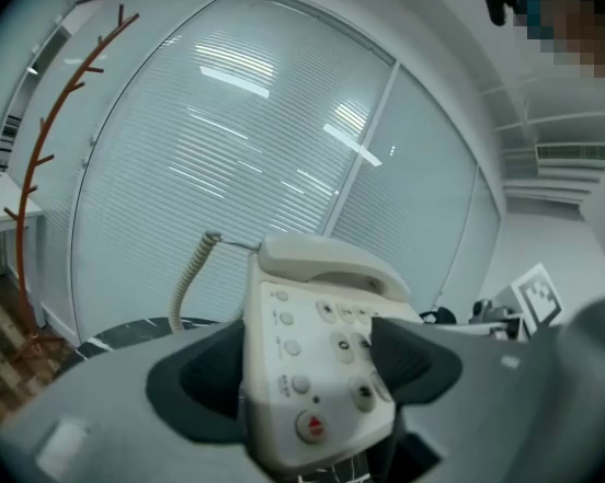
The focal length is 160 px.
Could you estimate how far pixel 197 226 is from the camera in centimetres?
56.1

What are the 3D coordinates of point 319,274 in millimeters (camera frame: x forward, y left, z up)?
(117, -12, -24)

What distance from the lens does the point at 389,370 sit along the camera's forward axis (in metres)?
0.07

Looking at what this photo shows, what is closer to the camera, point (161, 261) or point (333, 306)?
point (333, 306)

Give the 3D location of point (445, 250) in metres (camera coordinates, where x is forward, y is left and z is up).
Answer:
(1.068, -1.125, -0.069)

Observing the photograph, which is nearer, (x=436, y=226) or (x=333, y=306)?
(x=333, y=306)

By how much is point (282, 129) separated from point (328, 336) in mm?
722

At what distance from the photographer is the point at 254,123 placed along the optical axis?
0.56m

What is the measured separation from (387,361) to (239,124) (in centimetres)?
76.1

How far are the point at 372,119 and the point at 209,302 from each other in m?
1.16

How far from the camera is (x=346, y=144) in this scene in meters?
0.68

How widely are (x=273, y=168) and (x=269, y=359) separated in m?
0.65

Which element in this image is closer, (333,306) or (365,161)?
(333,306)

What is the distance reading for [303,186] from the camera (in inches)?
25.86

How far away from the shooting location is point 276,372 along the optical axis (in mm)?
64

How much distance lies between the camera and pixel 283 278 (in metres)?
0.11

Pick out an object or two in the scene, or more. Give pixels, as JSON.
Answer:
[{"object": "coiled cord", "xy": [189, 279]}]

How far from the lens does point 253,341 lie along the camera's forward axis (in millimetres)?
74
